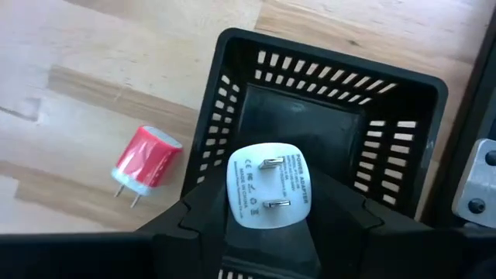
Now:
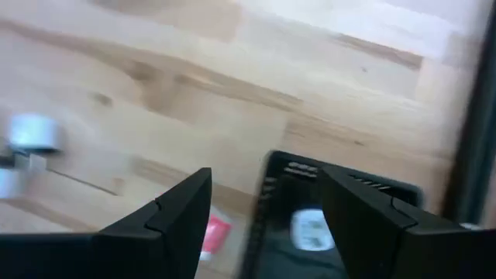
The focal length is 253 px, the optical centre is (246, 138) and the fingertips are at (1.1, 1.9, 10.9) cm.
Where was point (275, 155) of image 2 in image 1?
[232, 33]
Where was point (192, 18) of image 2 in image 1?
out of view
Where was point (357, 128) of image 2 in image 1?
[352, 22]
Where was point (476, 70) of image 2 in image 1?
out of view
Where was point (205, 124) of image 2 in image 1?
[143, 18]
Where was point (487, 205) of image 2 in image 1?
out of view
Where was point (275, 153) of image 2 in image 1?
[232, 31]
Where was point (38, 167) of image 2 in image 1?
out of view
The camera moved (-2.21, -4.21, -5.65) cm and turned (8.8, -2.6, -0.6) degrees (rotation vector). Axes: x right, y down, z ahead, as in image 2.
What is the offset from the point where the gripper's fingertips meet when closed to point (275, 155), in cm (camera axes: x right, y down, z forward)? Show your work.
In image 1: (232, 33)
Lens distortion: small
Corrected for the turn = (232, 33) rotated by (-8.8, 2.6, 0.6) degrees = (245, 76)
Disparity in y = 76 - 155 = -79 px
Pixels from centre = 76 - 138 = -62 px
Depth = (focal length × move down - pixels from centre × move ahead) / disparity = (253 × (-4.21) - (-62) × (-5.65)) / (-79) = (-1065.13 - 350.3) / (-79) = -1415.43 / (-79) = 17.9 cm
Right of the camera = (x - centre x) × depth / focal length = (275 - 246) × 17.9 / 253 = 2.1 cm
Down from the camera = (y - centre y) × depth / focal length = (155 - 138) × 17.9 / 253 = 1.2 cm
Offset = (right, down, depth) - fingertips = (2.1, 1.2, 17.9) - (1.1, 1.9, 10.9) = (1.0, -0.7, 7.0) cm
Would closing now pinch that exact spot? no
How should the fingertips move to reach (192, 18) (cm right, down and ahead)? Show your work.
In image 1: out of view, so can't triangulate
Estimated depth ≈ 25.8 cm
Right of the camera ≈ -5.5 cm
Down from the camera ≈ -12.4 cm
Offset = (right, down, depth) - fingertips = (-5.5, -12.4, 25.8) - (1.1, 1.9, 10.9) = (-6.6, -14.3, 14.9) cm
Would closing now pinch that exact spot? no
